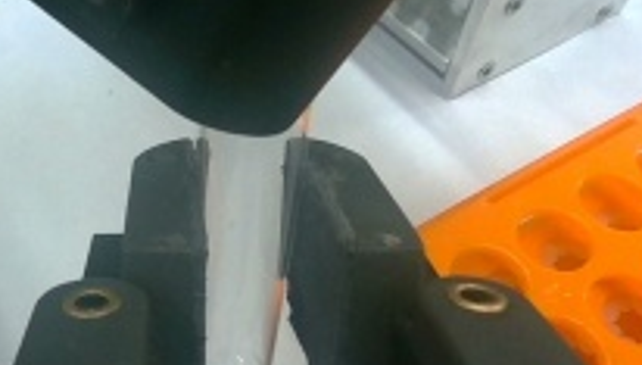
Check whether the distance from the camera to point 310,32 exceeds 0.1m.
No.

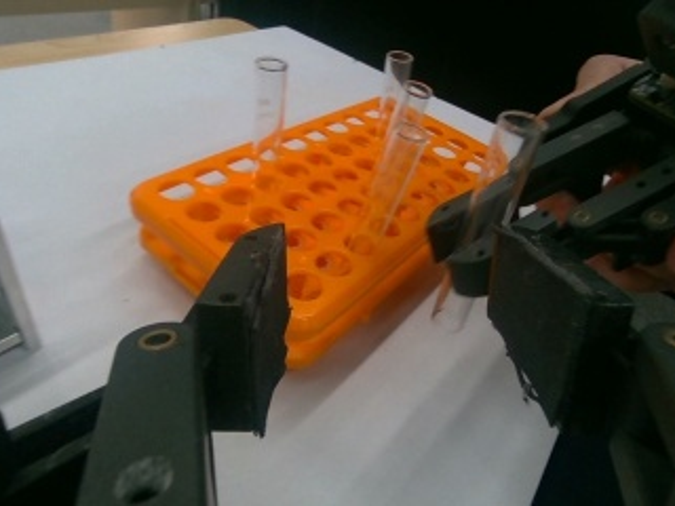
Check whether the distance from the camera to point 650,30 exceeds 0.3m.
No.

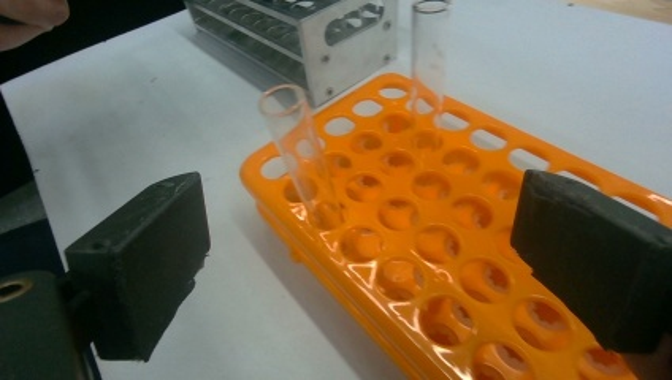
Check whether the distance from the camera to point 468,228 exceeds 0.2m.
No.

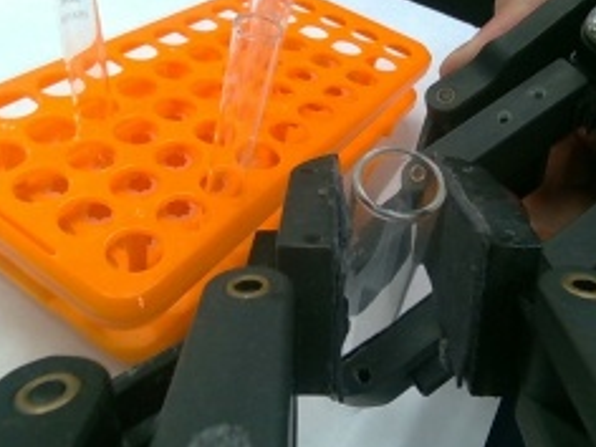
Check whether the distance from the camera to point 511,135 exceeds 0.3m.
No.

